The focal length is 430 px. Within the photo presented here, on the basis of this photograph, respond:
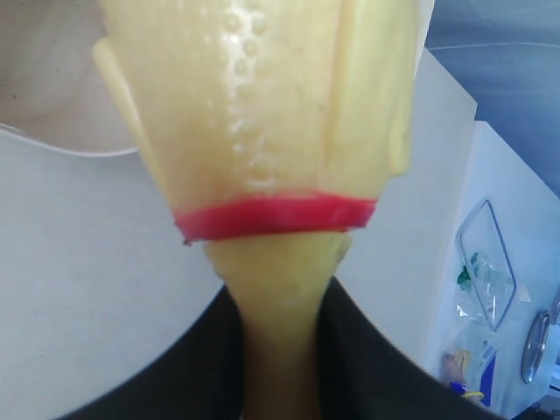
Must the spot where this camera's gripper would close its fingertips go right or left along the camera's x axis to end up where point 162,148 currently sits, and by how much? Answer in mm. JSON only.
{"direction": "left", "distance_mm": 25}

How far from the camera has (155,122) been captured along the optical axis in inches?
3.27

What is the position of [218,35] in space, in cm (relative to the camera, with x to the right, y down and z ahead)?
(-1.0, -2.7, 7.4)

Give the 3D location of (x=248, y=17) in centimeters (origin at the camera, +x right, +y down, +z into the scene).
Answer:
(-0.5, -3.0, 7.5)

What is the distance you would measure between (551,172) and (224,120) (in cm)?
145.6

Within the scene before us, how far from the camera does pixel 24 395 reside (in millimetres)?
311

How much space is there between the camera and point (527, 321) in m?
1.397

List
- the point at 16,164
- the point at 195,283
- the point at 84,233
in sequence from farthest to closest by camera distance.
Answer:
the point at 195,283 > the point at 84,233 > the point at 16,164

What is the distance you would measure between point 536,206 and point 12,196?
1.314 metres

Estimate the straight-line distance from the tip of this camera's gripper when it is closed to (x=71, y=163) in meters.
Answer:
0.248

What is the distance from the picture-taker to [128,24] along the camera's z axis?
0.261 feet

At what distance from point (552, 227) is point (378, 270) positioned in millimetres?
1064

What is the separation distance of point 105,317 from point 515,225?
1.063m

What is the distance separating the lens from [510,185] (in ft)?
3.391

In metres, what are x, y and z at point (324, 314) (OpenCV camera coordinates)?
(0.010, 0.026, 0.092)

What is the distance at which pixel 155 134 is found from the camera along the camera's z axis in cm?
8.4

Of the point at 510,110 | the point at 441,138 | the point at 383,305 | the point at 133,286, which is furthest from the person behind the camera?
the point at 510,110

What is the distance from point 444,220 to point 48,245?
683 millimetres

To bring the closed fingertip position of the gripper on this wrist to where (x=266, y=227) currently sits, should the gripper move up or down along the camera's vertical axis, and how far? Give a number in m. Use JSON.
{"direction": "up", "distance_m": 0.025}

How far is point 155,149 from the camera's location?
0.086 metres

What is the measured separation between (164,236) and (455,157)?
2.002 feet

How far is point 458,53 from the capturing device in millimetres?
869

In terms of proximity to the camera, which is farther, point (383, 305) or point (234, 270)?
point (383, 305)

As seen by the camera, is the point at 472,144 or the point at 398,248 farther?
the point at 472,144

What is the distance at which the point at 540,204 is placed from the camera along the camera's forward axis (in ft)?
4.122

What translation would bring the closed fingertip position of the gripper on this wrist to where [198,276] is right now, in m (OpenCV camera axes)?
(-0.078, 0.050, 0.287)

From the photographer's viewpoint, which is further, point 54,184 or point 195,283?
point 195,283
